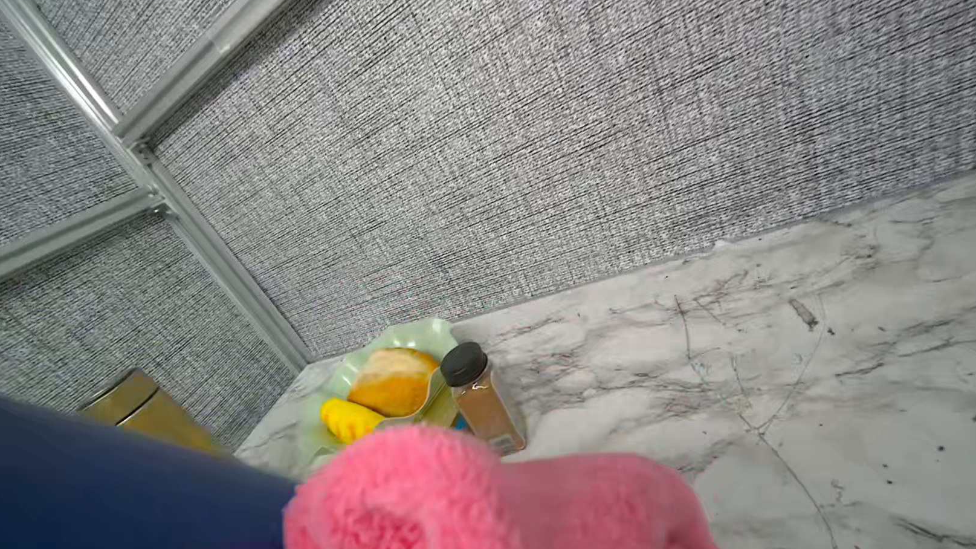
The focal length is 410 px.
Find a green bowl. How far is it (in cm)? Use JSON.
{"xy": [426, 334], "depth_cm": 56.7}
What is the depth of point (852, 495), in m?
0.244
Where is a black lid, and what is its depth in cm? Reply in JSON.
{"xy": [462, 364], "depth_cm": 35.9}
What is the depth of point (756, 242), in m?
0.461
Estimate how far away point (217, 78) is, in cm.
60.4
